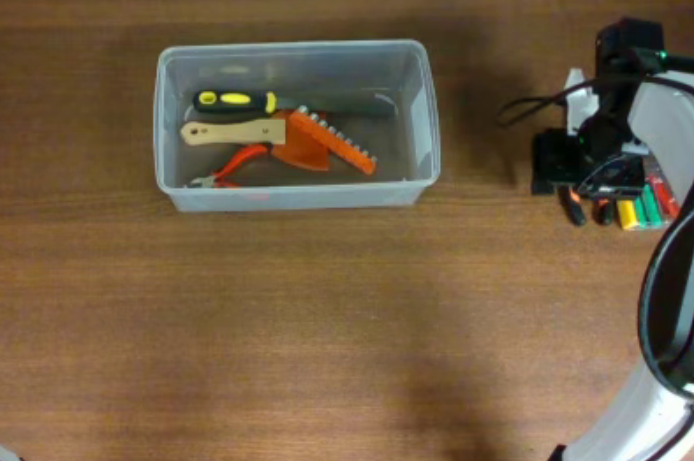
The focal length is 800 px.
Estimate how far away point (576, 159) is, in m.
0.827
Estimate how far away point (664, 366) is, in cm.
53.9
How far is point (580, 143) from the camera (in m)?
0.814
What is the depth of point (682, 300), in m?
0.505
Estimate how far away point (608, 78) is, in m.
0.707
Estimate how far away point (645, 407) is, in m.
0.573
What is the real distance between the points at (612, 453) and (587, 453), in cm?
4.4
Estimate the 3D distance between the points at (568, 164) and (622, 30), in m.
0.149
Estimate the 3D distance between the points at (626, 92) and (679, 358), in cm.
26.7
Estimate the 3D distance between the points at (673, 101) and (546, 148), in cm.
23.0
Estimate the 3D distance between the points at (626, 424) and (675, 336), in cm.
13.0
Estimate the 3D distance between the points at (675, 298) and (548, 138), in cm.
36.5
